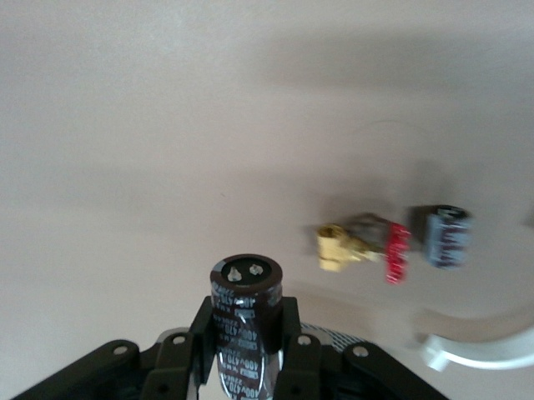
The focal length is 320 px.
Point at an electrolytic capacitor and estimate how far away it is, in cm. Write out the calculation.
Pixel: (245, 279)
Endpoints: (216, 327), (279, 327)
Size in the image = 279 − 216 = 63 px
Real size ≈ 2.7 cm
Distance from the camera = focal length × real size / size in the image = 320 × 2.7 / 63 = 13.7 cm
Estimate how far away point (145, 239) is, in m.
0.317
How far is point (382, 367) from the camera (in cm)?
10.0
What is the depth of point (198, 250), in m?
0.317
